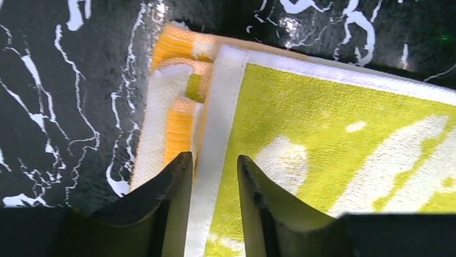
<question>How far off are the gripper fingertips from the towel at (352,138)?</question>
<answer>7.4cm from the fingertips.</answer>
